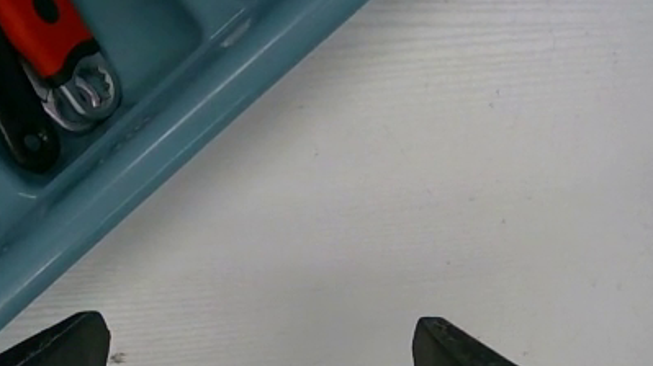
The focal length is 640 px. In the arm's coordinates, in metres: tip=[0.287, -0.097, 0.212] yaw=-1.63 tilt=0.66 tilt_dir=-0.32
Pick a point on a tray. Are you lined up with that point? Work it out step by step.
Tray: at (159, 124)
Going straight down, the gripper lands at: (199, 197)
Gap right in the picture ≈ -0.021 m
Gap up in the picture ≈ 0.042 m
Picture right, in the arm's axes = (cos(yaw), sin(yaw)) = (cos(-1.63), sin(-1.63)) = (-0.059, -0.998)
Picture up, in the arm's axes = (-sin(yaw), cos(yaw)) = (0.998, -0.059)
Move = gap right * picture right + gap up * picture up = -0.021 * (-0.059, -0.998) + 0.042 * (0.998, -0.059) = (0.043, 0.018) m
New position = tip + move = (0.287, -0.097) + (0.043, 0.018) = (0.330, -0.079) m
Length of the move = sqrt(0.043^2 + 0.018^2) = 0.047 m
Lined up (within 0.02 m)? 0.047 >= 0.02, so no
